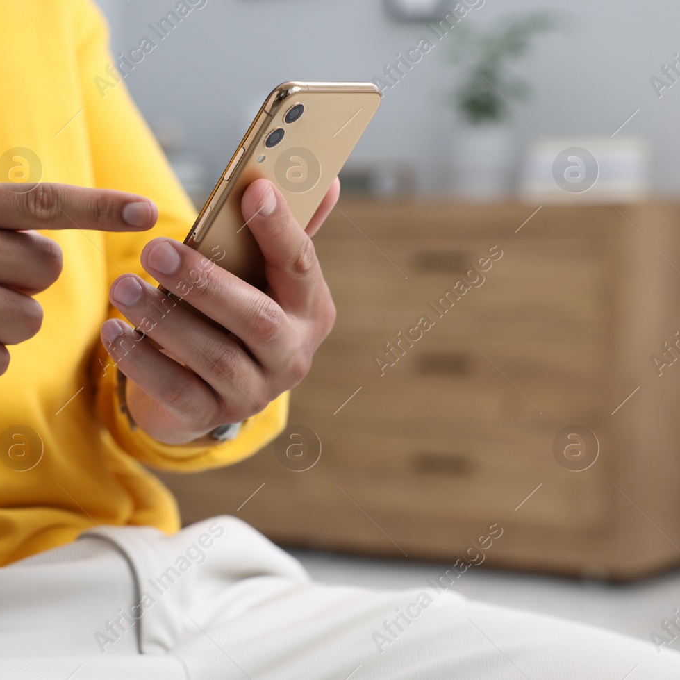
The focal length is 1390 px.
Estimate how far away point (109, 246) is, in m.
0.748
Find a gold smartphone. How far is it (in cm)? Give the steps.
Pixel: (285, 159)
Edge pixels: (207, 257), (351, 83)
Span in the image = sqrt((351 - 207)**2 + (257 - 83)**2) = 226 px
Physical span ~ 9.9 cm
Distance = focal length * physical span / span in the image = 1390 * 9.9 / 226 = 60.9 cm
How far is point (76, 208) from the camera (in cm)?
57.3
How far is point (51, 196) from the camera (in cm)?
57.1
